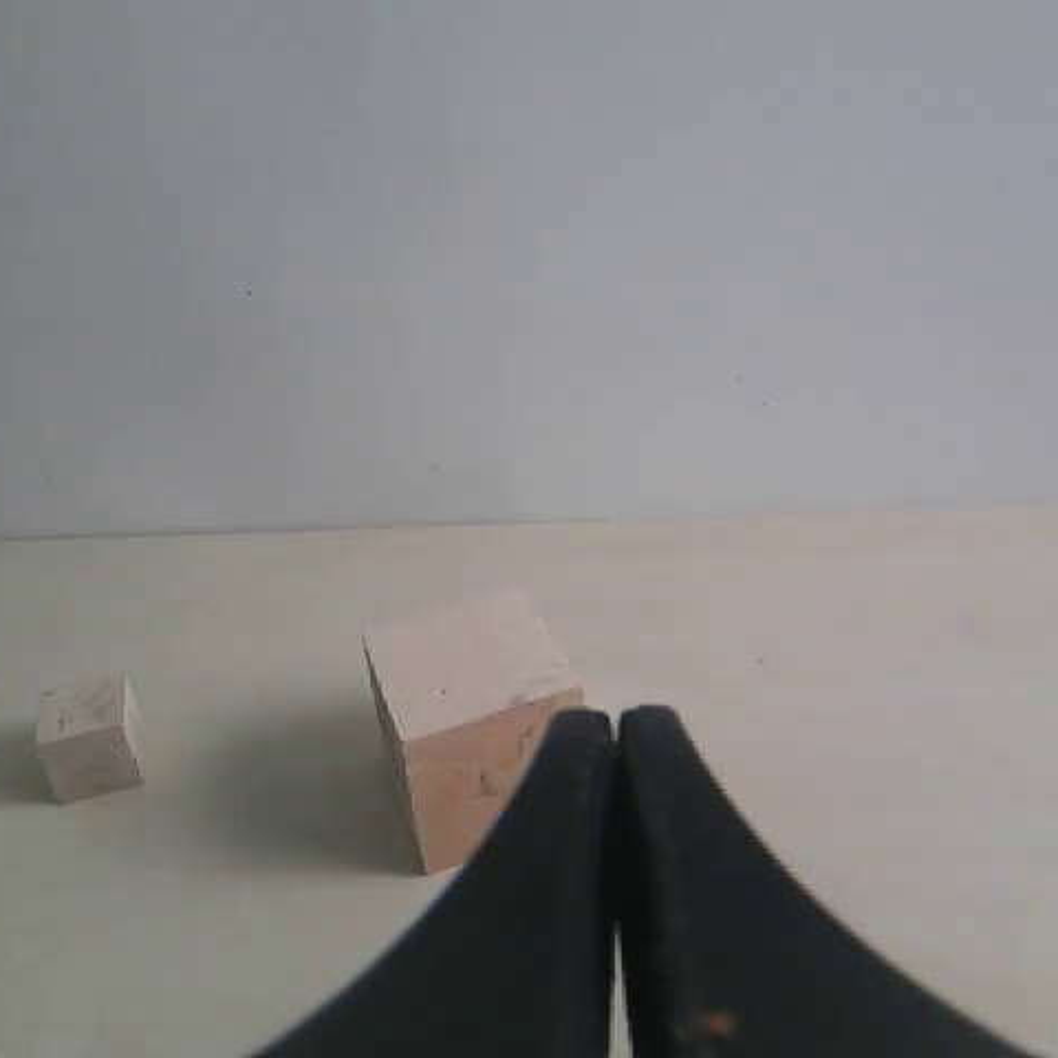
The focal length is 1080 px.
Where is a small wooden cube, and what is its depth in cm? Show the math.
Position in the image: (87, 726)
Edge pixels: (77, 683), (102, 795)
Apparent size = sqrt((102 - 77)^2 + (795 - 683)^2) = 115 px
Real size: about 5.6 cm
Distance = focal length * real size / apparent size = 1080 * 5.6 / 115 = 52.6 cm
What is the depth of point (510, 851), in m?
0.09
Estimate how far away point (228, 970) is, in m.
0.45
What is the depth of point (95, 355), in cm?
67.1
